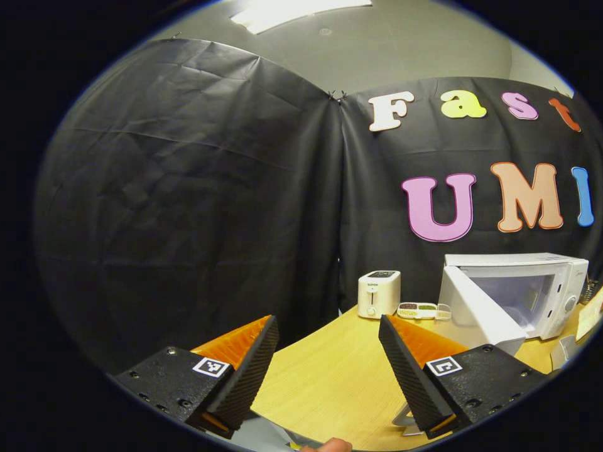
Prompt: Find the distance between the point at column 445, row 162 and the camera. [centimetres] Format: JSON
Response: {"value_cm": 61.5}

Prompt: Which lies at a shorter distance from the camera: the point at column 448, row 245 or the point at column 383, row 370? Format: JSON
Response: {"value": "point at column 383, row 370"}

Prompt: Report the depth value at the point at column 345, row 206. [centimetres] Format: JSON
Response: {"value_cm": 91.7}

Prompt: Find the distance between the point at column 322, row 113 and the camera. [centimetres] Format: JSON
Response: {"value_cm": 91.7}

